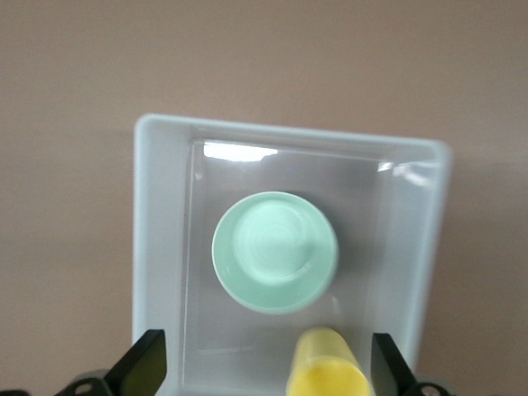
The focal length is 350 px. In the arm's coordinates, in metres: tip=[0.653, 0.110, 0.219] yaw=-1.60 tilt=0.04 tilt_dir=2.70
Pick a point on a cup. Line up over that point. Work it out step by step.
Cup: at (326, 386)
Spot straight below the gripper: (285, 251)
Error right in the image ≈ 0.040 m
Error up in the image ≈ -0.130 m
Image right, in the arm's axes = (cos(yaw), sin(yaw)) = (cos(-1.60), sin(-1.60)) = (-0.029, -1.000)
Image up, in the arm's axes = (-sin(yaw), cos(yaw)) = (1.000, -0.029)
Move = error right × image right + error up × image up = 0.040 × (-0.029, -1.000) + (-0.130) × (1.000, -0.029) = (-0.131, -0.036) m
Target = tip + move = (0.653, 0.110) + (-0.131, -0.036) = (0.522, 0.074) m
Length of the move = √((-0.131)² + (-0.036)²) = 0.136 m
Lined up before moving (within 0.02 m)? 0.136 ≥ 0.02, so no
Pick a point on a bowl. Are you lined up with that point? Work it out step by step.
Bowl: at (274, 251)
Spot straight below the gripper: (285, 251)
Error right in the image ≈ -0.012 m
Error up in the image ≈ 0.000 m
Image right, in the arm's axes = (cos(yaw), sin(yaw)) = (cos(-1.60), sin(-1.60)) = (-0.029, -1.000)
Image up, in the arm's axes = (-sin(yaw), cos(yaw)) = (1.000, -0.029)
Move = error right × image right + error up × image up = -0.012 × (-0.029, -1.000) + 0.000 × (1.000, -0.029) = (0.000, 0.012) m
Target = tip + move = (0.653, 0.110) + (0.000, 0.012) = (0.653, 0.122) m
Length of the move = √(0.000² + 0.012²) = 0.012 m
Lined up (within 0.02 m)? 0.012 < 0.02, so yes
